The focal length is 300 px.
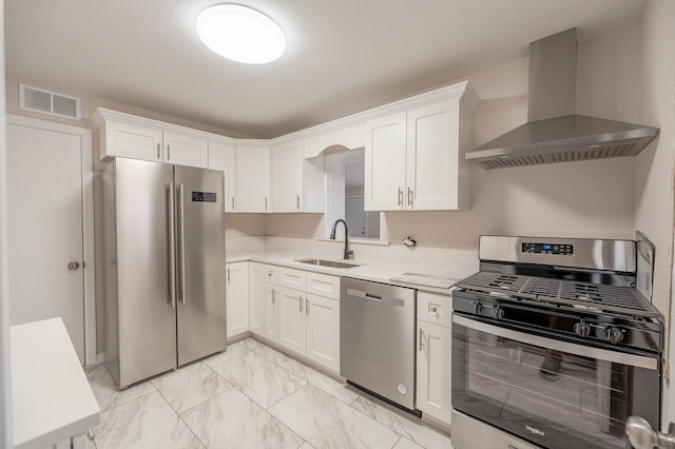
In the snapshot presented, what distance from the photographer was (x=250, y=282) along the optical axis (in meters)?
3.22

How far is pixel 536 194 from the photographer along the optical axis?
201 centimetres

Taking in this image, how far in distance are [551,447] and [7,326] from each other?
1994 mm

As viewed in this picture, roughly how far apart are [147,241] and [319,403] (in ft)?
6.09

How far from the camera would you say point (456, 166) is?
206 cm

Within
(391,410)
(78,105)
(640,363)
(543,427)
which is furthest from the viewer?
(78,105)

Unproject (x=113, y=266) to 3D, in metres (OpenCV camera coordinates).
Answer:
(-1.79, 0.33, 2.38)

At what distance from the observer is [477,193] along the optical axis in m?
2.25

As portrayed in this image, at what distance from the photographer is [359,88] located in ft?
8.41

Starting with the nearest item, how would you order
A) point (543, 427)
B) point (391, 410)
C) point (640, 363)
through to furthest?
point (640, 363)
point (543, 427)
point (391, 410)

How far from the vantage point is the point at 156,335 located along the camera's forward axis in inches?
97.8

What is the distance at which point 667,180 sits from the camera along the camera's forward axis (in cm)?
113

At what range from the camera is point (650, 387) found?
117 centimetres

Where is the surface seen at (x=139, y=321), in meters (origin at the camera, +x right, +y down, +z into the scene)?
(-1.60, 0.79, 2.40)

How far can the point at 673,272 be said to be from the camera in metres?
0.69

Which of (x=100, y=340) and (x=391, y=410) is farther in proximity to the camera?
(x=100, y=340)

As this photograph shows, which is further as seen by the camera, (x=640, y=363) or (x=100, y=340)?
(x=100, y=340)

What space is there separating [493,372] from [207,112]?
3326 millimetres

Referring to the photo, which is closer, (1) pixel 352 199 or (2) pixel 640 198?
(2) pixel 640 198

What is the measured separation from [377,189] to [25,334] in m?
2.18

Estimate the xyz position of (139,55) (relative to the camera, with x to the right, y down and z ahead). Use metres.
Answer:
(-1.36, -1.16, 2.04)

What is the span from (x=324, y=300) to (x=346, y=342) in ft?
1.24

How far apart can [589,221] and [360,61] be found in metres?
1.84
